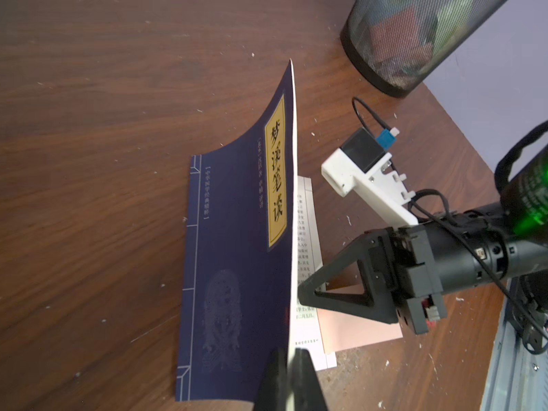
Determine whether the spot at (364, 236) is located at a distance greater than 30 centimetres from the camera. No
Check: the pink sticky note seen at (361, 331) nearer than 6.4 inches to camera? No
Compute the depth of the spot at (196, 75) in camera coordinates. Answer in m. 0.263 metres
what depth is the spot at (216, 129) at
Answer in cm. 24.5 centimetres
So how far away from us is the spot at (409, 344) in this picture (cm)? 23.2 centimetres
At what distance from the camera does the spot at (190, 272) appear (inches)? 7.1 inches
